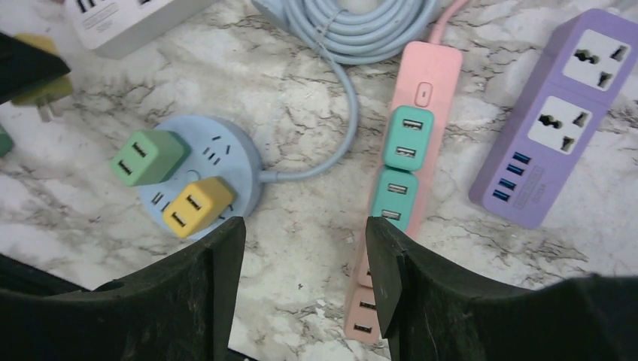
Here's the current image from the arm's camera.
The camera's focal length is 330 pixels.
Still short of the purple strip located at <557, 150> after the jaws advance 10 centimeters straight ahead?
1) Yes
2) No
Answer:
2) No
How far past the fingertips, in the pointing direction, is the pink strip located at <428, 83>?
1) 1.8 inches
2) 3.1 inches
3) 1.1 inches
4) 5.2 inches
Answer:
4) 5.2 inches
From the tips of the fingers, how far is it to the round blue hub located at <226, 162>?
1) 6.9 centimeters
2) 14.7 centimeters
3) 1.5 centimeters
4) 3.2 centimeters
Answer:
2) 14.7 centimeters
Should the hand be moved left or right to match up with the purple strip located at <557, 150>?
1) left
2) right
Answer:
2) right
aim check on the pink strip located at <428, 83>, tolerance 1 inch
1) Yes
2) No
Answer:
2) No
